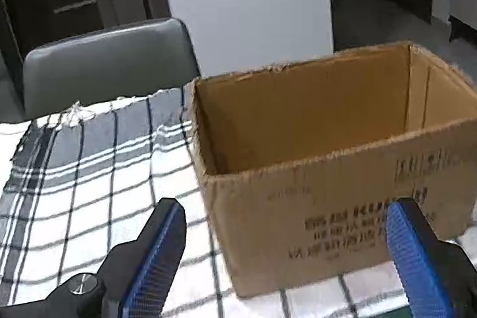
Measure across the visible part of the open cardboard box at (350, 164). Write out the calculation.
True span ≈ 20.4 cm
Endpoints: (326, 57), (374, 265)
Apparent span = √((374 - 326)² + (265 - 57)²) = 213 px
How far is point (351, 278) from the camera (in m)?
0.342
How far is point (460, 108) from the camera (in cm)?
34.2
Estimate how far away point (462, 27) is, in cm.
242.6
